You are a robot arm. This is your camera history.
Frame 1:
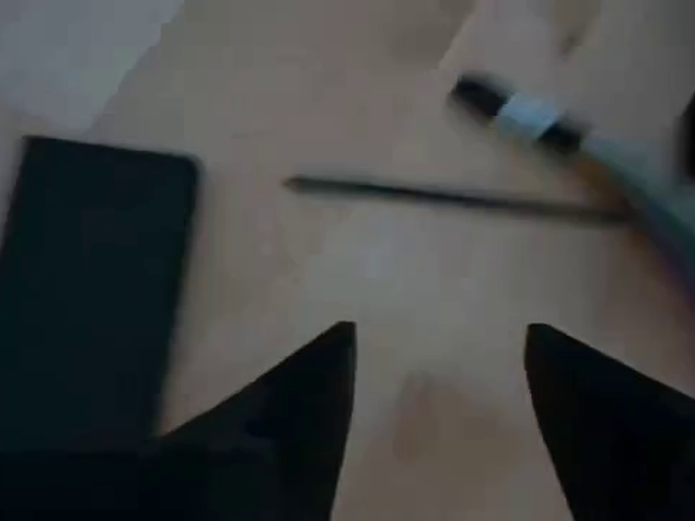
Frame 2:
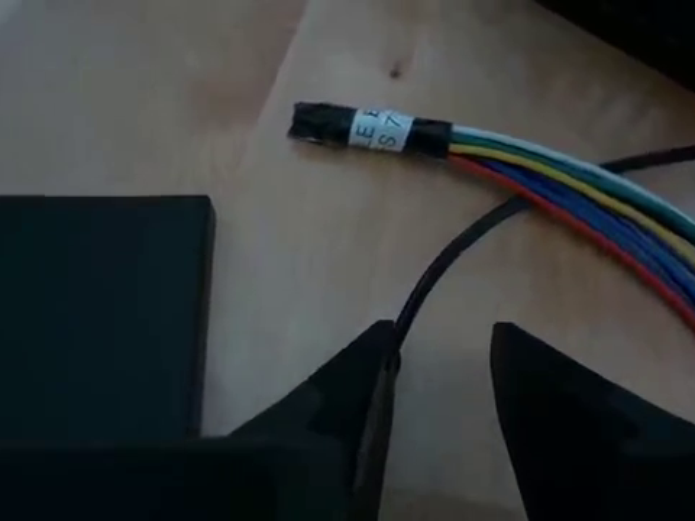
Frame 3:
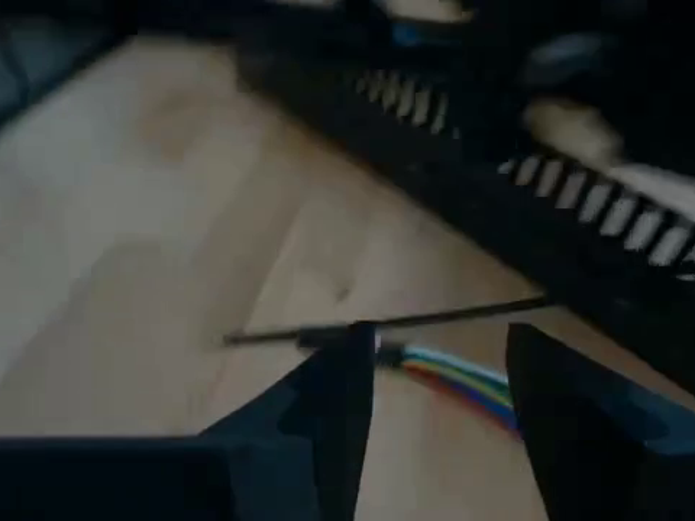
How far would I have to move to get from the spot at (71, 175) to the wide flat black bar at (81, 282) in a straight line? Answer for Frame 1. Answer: 0.035 m
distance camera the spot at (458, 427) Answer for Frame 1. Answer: 0.152 m
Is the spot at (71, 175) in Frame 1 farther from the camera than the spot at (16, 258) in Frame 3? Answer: no
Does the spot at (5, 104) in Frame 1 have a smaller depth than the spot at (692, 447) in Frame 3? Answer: no
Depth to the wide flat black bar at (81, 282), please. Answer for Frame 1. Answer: 0.151 m
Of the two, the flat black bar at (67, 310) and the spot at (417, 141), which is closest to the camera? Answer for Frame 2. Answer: the flat black bar at (67, 310)
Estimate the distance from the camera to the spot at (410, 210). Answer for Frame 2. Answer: 0.129 m
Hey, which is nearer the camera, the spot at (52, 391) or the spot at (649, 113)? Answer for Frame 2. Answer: the spot at (52, 391)
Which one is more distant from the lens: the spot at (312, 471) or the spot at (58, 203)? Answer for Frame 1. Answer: the spot at (58, 203)
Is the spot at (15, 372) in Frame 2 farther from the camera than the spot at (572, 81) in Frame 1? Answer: no
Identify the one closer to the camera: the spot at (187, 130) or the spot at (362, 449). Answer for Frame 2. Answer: the spot at (362, 449)
